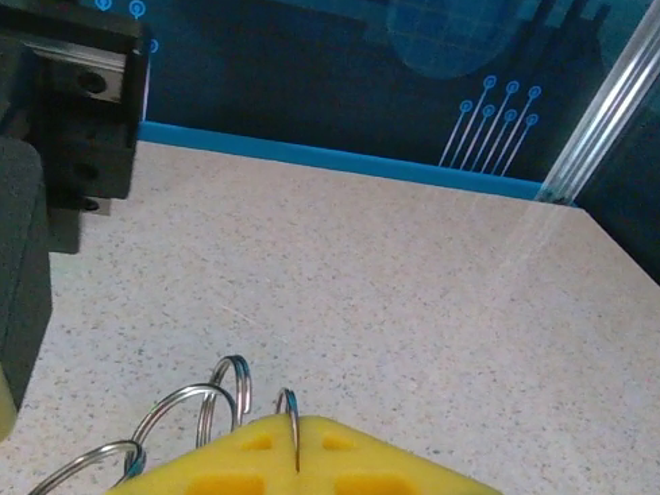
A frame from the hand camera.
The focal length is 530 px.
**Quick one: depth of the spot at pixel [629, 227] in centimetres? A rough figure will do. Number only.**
75

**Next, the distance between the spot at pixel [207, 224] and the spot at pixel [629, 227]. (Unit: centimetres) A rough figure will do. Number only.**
58

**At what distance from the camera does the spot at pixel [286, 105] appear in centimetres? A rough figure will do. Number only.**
69

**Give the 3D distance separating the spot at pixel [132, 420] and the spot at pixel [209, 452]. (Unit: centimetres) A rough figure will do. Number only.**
28

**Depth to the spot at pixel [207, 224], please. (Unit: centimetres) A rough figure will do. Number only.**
51

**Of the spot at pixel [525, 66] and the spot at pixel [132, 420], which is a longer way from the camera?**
spot at pixel [525, 66]

